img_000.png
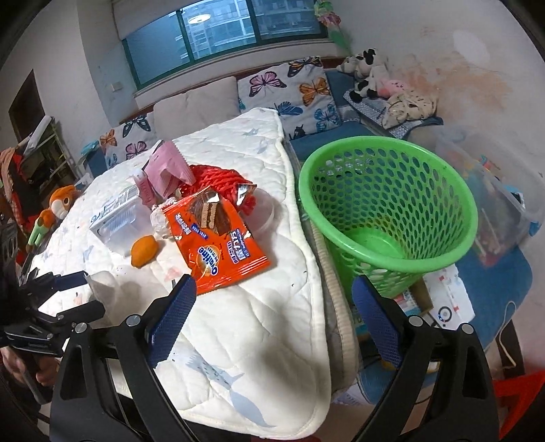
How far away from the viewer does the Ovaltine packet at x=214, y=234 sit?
0.201 m.
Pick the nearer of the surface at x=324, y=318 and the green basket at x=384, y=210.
The surface at x=324, y=318.
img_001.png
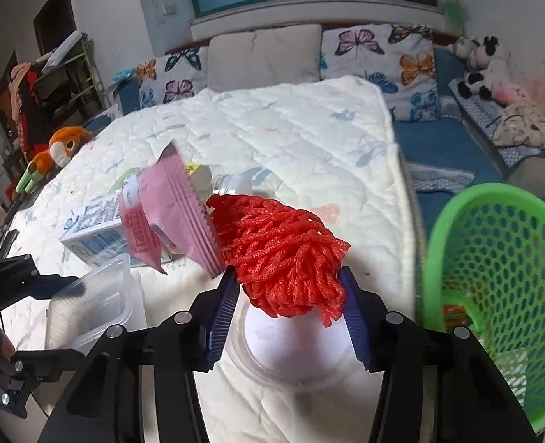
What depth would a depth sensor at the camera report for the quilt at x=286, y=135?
0.320 m.
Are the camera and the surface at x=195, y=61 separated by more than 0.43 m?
Yes.
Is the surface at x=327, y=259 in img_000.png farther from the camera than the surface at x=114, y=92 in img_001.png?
No.
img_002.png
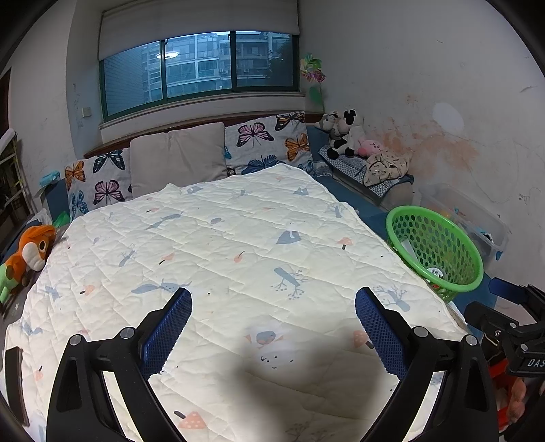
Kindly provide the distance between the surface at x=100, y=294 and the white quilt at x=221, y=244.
0.242 m.
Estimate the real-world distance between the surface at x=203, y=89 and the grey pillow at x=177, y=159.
1.142 m.
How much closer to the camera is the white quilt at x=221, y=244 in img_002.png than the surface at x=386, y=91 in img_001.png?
0.492 m.
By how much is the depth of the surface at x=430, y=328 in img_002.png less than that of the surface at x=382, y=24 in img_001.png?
0.525 m.
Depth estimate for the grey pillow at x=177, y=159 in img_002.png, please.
1.031 m.
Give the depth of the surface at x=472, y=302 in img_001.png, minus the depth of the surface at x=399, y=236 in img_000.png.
-0.121 m.
